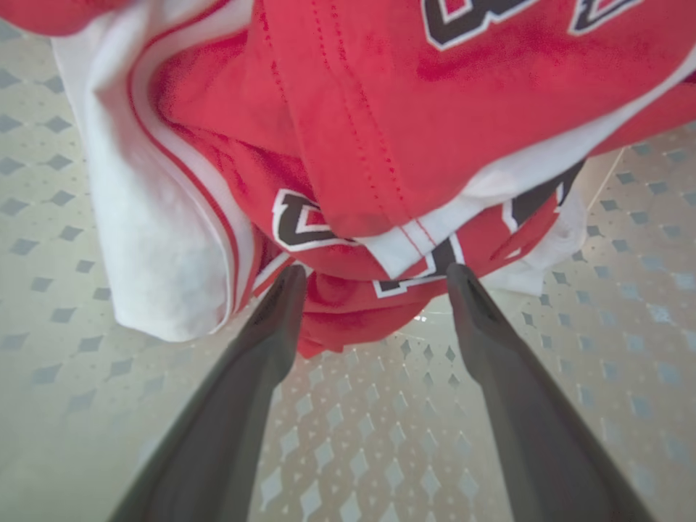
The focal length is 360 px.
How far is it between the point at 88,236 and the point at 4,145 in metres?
0.039

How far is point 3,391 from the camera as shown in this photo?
0.105m

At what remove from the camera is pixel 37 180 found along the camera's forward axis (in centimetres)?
13.1

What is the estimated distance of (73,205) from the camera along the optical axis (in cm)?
14.2

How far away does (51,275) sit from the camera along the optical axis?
13.1cm

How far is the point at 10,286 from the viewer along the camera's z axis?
0.120m

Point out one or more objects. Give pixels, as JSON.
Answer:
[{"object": "red clothing", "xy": [390, 130]}]

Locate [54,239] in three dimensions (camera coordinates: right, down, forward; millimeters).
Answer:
(-104, -8, 135)

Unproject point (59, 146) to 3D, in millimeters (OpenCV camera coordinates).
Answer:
(-105, -42, 136)

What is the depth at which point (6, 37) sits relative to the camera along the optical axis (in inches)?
4.26

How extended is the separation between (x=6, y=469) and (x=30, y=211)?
8.2cm

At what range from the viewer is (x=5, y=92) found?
11.4 centimetres

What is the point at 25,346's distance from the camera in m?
0.116

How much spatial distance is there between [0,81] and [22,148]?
22 millimetres

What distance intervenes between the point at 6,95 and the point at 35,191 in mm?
32
